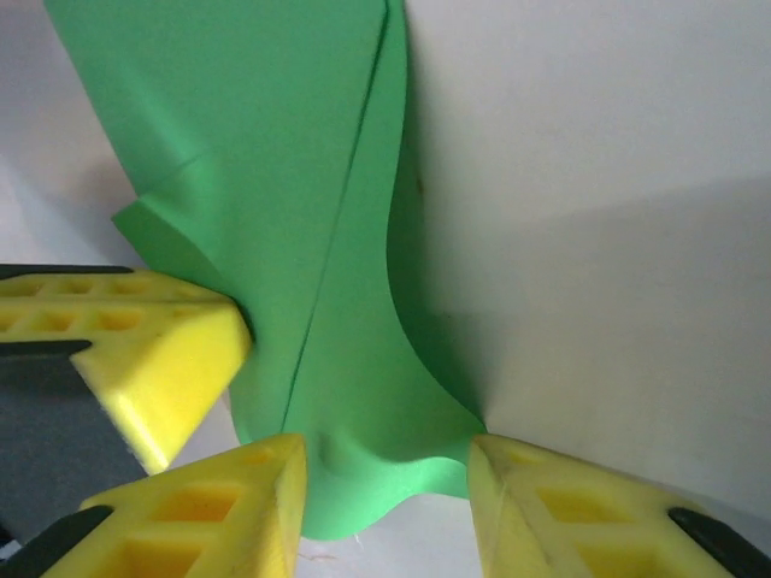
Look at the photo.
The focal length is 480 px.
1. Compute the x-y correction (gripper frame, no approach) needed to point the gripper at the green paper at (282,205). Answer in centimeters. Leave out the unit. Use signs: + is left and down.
+2.3, -4.3
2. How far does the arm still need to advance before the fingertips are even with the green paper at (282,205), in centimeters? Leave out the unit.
2.9
